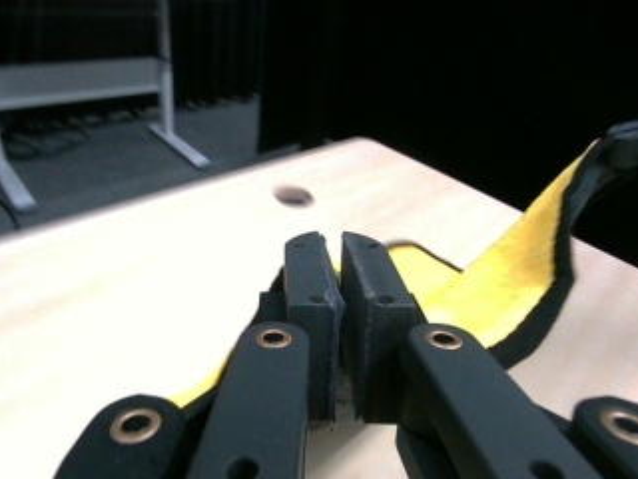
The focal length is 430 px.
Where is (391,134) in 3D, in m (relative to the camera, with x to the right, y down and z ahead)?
(0.201, -0.292, 1.224)

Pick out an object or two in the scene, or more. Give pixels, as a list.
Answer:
- cloth [509,270]

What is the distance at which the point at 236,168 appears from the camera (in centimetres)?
212.0

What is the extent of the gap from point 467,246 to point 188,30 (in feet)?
8.291

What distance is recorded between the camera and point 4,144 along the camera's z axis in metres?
1.986

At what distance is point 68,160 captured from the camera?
195.1 centimetres

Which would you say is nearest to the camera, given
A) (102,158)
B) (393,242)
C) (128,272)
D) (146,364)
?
(146,364)

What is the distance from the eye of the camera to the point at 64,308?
0.346 m

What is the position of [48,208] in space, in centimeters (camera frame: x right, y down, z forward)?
(-106.2, -12.1, 163.2)

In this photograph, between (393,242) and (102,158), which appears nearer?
(393,242)

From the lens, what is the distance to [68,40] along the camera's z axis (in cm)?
206.0

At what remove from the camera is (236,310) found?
375mm

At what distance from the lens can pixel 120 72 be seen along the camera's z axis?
200.5 centimetres

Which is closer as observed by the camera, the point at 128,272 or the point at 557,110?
the point at 128,272

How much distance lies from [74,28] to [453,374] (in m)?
2.568

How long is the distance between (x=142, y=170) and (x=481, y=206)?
1.742m

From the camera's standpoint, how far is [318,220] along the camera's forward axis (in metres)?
0.513

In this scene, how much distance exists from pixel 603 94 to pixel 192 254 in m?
0.819
